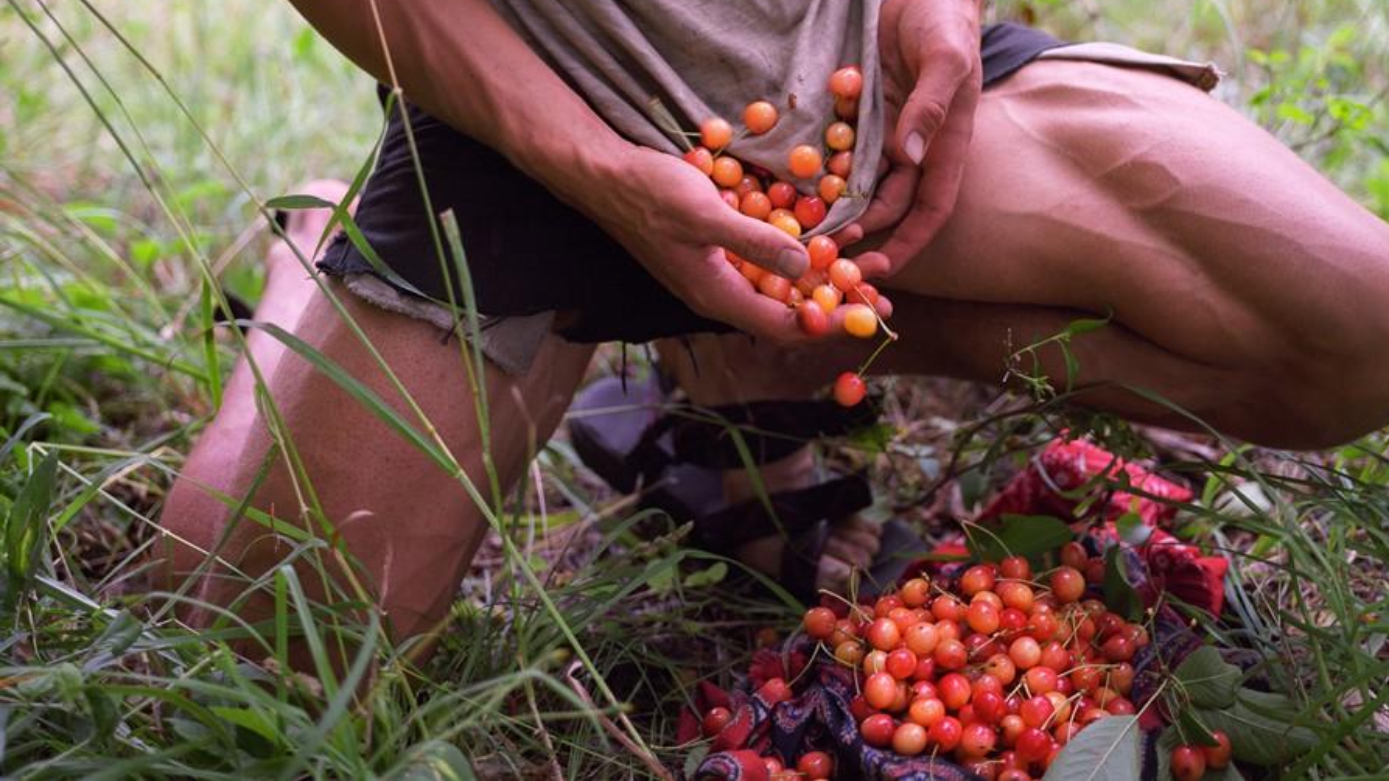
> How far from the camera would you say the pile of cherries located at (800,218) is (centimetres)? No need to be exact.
118 cm
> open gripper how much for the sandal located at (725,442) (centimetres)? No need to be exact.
10 cm
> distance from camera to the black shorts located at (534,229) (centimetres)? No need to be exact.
118 cm
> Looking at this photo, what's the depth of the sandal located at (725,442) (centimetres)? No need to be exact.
133 cm
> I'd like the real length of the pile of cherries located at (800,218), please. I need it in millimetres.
171 mm
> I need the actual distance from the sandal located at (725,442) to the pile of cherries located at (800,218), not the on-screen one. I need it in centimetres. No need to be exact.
21 cm
